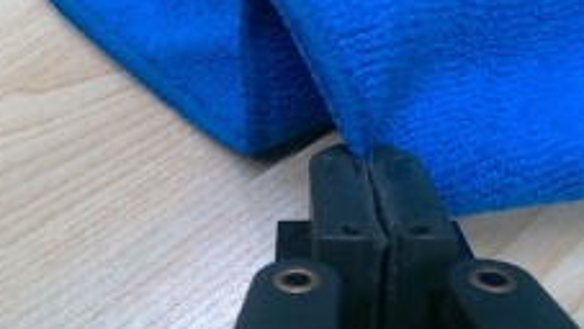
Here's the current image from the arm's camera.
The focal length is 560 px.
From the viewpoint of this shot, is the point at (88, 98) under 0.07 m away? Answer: nope
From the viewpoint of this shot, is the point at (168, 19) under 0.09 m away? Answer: nope
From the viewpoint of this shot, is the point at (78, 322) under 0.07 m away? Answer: nope
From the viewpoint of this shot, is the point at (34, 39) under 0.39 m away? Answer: yep
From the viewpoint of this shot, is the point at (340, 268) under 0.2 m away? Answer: yep
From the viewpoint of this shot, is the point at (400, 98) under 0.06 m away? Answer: nope
